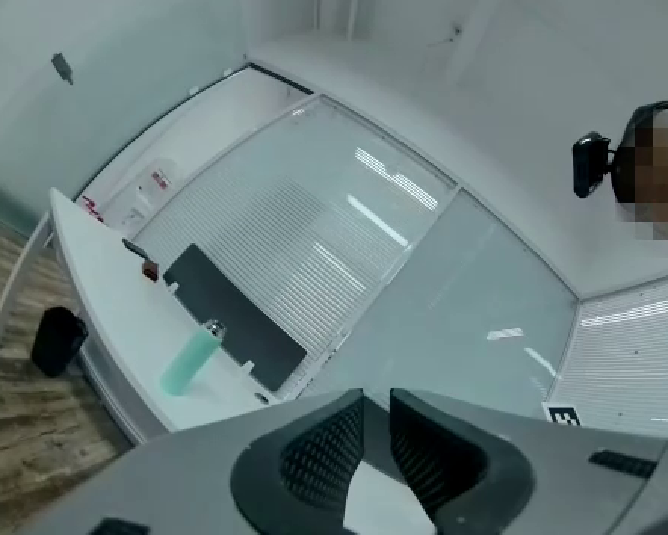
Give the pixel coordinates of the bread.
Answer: I don't see any bread in this image.
Which one is deeper in the image, the spot at pixel (340, 114) or the bottle?
Answer: the spot at pixel (340, 114)
